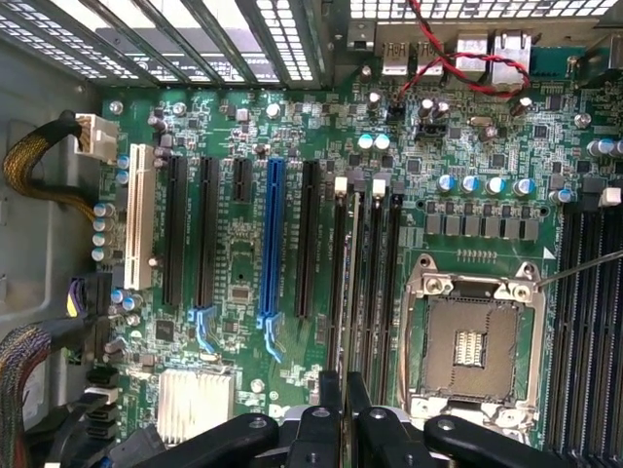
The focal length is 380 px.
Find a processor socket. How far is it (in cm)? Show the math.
Position in the image: (472, 341)
Edge pixels: (401, 342), (541, 353)
Size in the image = √((541 − 401)² + (353 − 342)²) = 140 px
True size ≈ 7.8 cm
Distance = focal length × true size / size in the image = 380 × 7.8 / 140 = 21.2 cm
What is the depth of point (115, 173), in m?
0.240
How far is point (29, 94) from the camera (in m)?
0.198
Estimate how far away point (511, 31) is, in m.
0.180
